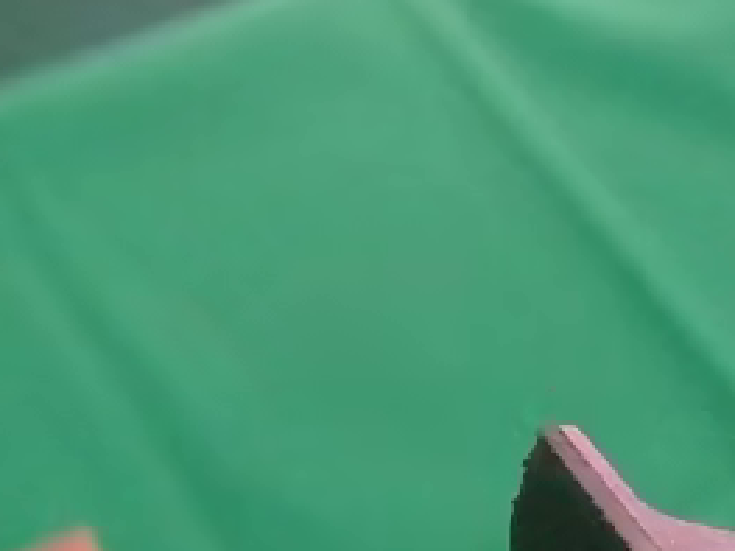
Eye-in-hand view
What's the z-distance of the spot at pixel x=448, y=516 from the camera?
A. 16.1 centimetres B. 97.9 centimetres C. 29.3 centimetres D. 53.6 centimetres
D.
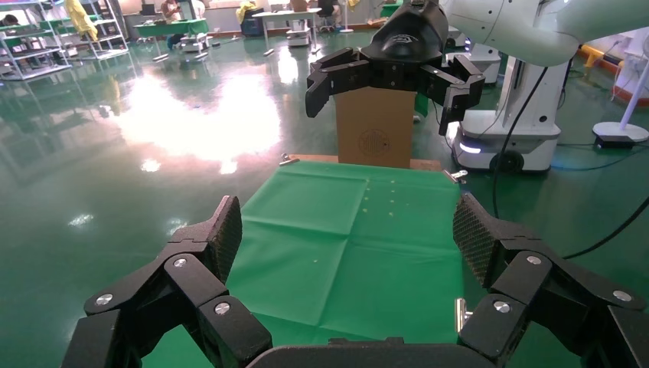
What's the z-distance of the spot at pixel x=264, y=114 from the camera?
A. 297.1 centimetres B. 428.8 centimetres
A.
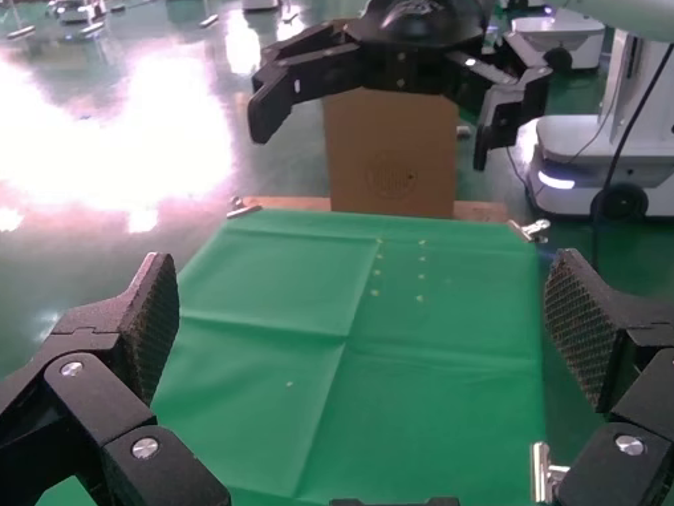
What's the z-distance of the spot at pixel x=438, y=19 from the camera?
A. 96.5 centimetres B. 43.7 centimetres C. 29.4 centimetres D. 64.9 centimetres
C.
